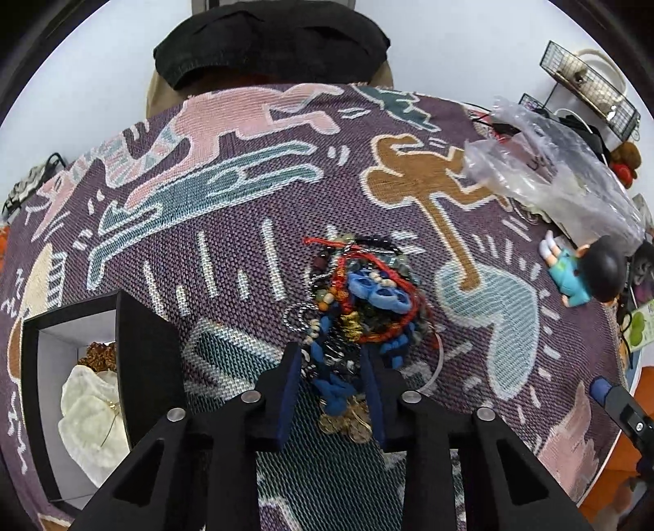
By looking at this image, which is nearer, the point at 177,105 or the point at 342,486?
the point at 342,486

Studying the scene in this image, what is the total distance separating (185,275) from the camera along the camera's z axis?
14.7cm

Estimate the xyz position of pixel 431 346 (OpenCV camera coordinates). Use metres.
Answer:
(0.063, 0.039, 0.144)

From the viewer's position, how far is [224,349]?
0.13 m

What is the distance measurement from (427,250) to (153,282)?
196 millimetres

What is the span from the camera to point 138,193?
0.17m

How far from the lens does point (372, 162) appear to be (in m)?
0.21

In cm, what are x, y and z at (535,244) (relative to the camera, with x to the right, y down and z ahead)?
(21.8, -4.2, 19.8)

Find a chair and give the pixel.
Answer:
[270,45]

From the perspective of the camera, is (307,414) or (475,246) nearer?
(307,414)

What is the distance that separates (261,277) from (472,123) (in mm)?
398

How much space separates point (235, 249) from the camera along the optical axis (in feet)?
0.52

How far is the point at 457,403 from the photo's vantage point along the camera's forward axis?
0.13 m

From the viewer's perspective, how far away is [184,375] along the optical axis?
12.1 centimetres

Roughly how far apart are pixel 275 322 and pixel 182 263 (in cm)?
7.8

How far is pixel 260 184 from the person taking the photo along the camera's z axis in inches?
7.24

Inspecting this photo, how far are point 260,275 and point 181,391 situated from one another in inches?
3.37

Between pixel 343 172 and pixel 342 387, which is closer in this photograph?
pixel 342 387
